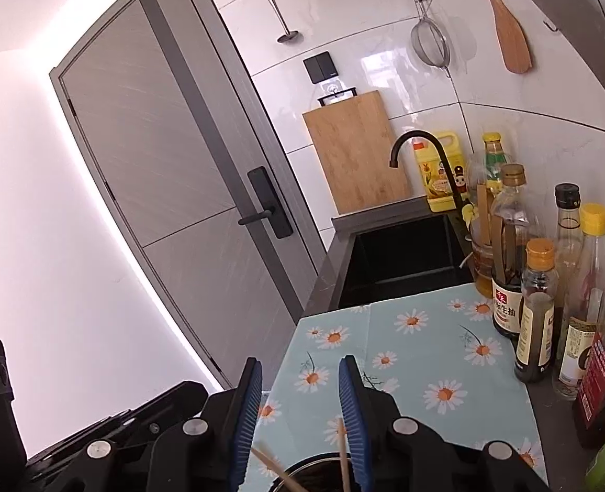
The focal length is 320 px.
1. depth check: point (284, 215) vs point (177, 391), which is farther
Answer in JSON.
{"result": "point (284, 215)"}
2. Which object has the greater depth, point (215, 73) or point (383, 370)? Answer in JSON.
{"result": "point (215, 73)"}
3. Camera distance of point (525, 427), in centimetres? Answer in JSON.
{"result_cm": 27.5}
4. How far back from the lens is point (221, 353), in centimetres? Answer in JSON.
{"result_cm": 165.6}
